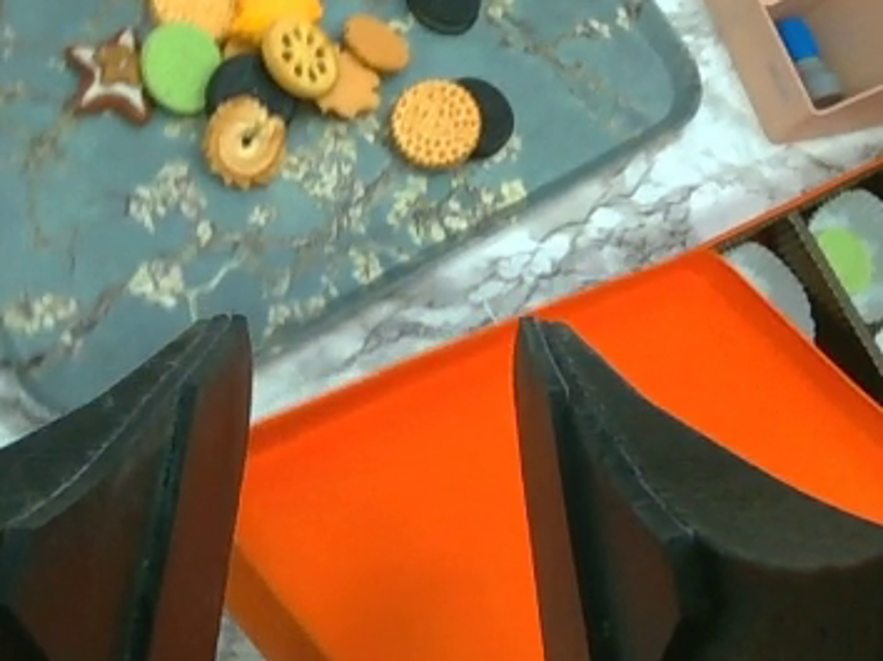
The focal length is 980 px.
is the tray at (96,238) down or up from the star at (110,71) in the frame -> down
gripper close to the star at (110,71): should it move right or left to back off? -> right
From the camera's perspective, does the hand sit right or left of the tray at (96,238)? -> right
